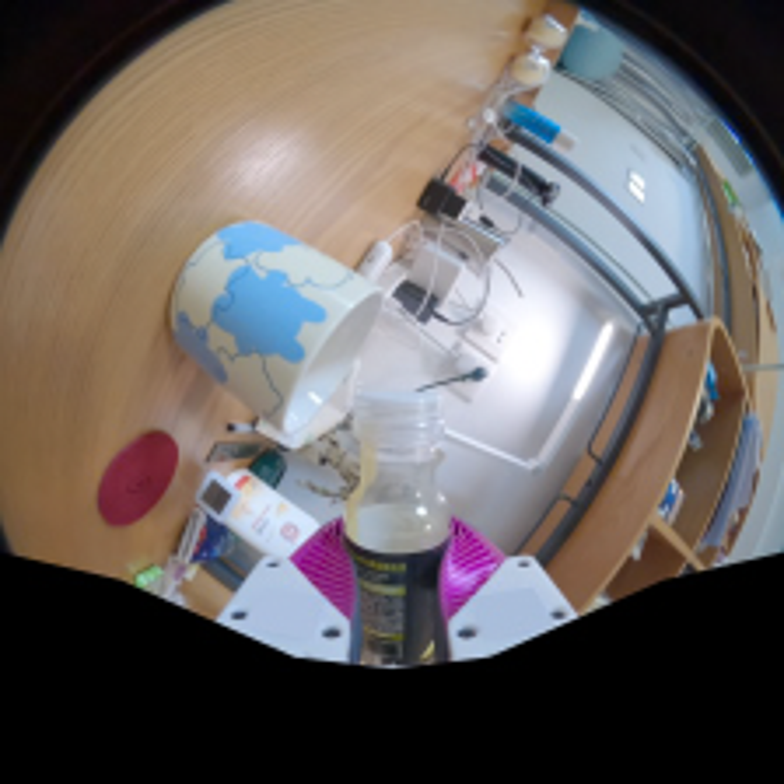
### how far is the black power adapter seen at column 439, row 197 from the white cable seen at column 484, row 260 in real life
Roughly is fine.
12 cm.

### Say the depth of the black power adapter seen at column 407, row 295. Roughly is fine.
45 cm.

